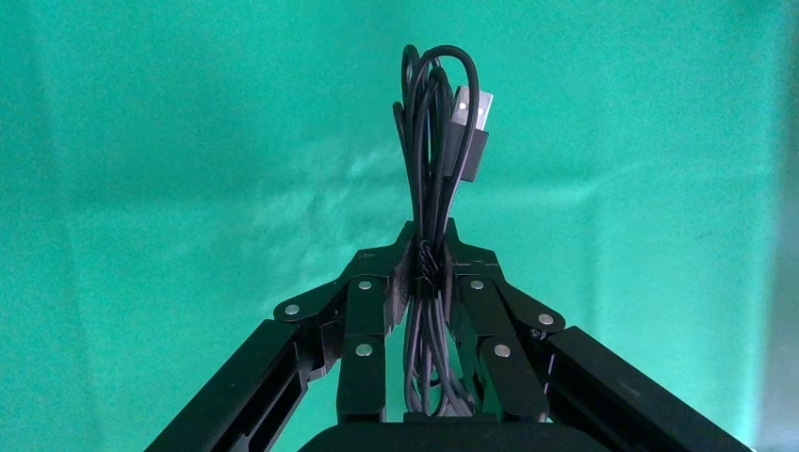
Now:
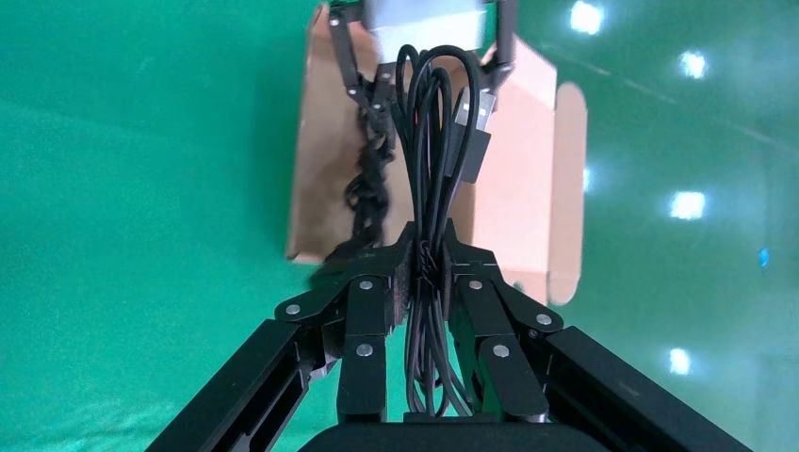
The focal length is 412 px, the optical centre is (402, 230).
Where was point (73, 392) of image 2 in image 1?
[274, 147]
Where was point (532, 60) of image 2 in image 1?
out of view
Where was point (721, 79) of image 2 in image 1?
out of view
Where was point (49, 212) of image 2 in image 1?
out of view
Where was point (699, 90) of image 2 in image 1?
out of view
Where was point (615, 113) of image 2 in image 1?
out of view
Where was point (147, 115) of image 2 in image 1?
out of view
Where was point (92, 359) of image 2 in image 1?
[285, 103]
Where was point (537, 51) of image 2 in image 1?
out of view
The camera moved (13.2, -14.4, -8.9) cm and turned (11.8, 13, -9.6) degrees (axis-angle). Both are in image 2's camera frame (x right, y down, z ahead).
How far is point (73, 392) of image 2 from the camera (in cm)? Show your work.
In image 1: (274, 147)
Lens distortion: small
Without the rotation = (274, 147) rotated by (-11.8, -13, 9.6) degrees = (177, 199)
Shift in y = 199 - 392 = -193 px
Pixels from centre = 199 - 230 = -31 px
Depth = (focal length * move down - pixels from centre * move ahead) / shift = (412 * (-14.4) - (-31) * (-8.9)) / (-193) = (-5932.8 - 275.9) / (-193) = -6208.7 / (-193) = 32.2 cm
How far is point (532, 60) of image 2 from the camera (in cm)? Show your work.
In image 1: out of view, so can't triangulate
Estimated depth ~ 54.2 cm
